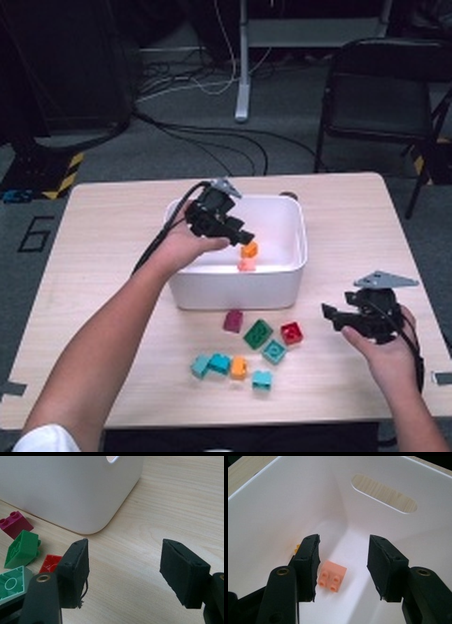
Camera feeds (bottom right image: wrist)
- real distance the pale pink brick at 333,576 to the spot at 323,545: 6 centimeters.
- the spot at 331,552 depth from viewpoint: 25 centimeters.
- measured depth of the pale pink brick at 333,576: 21 centimeters.
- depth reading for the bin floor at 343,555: 25 centimeters.
